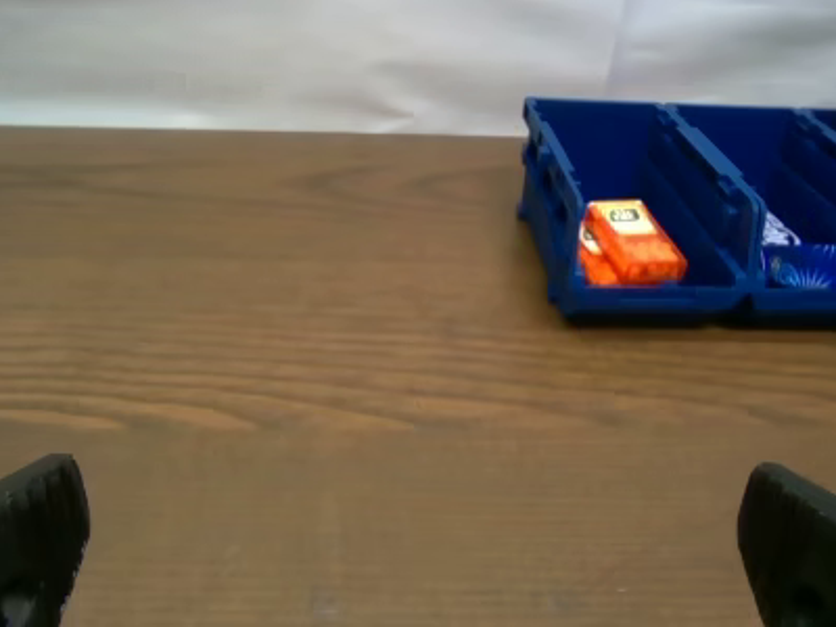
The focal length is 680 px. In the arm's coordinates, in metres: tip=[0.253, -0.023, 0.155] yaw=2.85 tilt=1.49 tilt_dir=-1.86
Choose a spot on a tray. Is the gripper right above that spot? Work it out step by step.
Tray: at (728, 302)
Going straight down, the gripper lands: below the image
Gap right in the image ~ 0.170 m
Gap up in the image ~ 0.250 m
Image right, in the arm's axes = (cos(yaw), sin(yaw)) = (cos(2.85), sin(2.85)) = (-0.958, 0.287)
Image up, in the arm's axes = (-sin(yaw), cos(yaw)) = (-0.287, -0.958)
Move = gap right * image right + gap up * image up = 0.170 * (-0.958, 0.287) + 0.250 * (-0.287, -0.958) = (-0.235, -0.191) m
Goal = tip + move = (0.253, -0.023) + (-0.235, -0.191) = (0.018, -0.214) m
Distance to move = sqrt((-0.235)**2 + (-0.191)**2) = 0.303 m
Lined up (within 0.02 m)? 0.303 >= 0.02, so no
